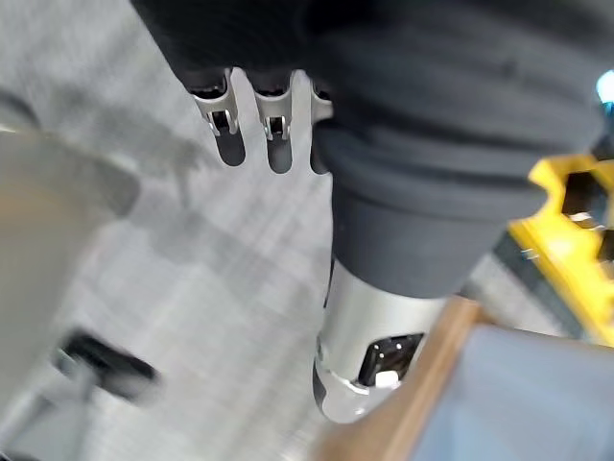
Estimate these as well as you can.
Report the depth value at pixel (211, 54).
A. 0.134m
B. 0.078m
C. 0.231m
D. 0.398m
B. 0.078m
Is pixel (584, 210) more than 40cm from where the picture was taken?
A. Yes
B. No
A. Yes
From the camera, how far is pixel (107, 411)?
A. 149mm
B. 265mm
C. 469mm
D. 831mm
C. 469mm
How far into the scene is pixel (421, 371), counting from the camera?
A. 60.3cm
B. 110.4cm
A. 60.3cm
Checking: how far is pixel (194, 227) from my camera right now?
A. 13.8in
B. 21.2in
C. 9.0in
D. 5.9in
B. 21.2in
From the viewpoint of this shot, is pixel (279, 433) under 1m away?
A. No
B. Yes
B. Yes
